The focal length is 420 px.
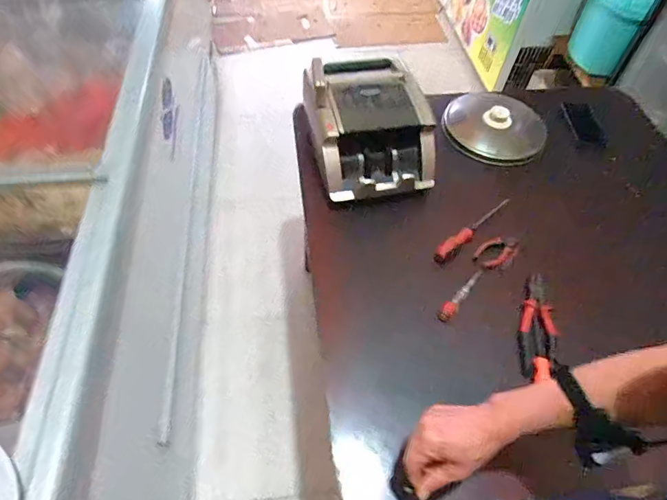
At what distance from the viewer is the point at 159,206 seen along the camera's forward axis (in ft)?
4.52

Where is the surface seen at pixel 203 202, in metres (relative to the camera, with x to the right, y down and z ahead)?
(-0.469, -0.173, 1.519)

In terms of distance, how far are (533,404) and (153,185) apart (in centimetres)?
121.2

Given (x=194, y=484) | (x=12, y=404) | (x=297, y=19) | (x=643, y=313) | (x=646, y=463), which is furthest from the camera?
(x=297, y=19)

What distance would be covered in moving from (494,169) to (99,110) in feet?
3.72

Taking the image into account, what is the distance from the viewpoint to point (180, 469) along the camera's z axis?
3.999 ft

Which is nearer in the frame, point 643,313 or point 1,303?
point 1,303

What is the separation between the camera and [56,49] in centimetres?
129.8

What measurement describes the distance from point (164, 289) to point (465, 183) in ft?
3.39

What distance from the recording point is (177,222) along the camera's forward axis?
4.687 feet

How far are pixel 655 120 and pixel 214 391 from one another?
1.56 m

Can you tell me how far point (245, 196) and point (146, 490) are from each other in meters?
1.02

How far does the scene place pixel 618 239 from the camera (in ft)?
4.80

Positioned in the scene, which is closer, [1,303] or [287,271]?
[1,303]

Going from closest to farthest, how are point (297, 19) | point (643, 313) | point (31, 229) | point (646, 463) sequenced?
1. point (646, 463)
2. point (31, 229)
3. point (643, 313)
4. point (297, 19)

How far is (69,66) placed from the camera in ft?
4.22

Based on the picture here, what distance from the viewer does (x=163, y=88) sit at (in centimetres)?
122.2

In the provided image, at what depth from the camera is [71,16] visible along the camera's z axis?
1.47 meters

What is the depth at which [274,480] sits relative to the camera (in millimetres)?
1241

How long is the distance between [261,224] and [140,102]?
0.73 m

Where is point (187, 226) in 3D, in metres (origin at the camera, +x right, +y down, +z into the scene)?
(-0.509, -0.080, 1.465)

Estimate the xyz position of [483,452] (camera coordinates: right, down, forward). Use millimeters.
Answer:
(178, 241, 499)

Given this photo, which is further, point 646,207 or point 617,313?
point 617,313
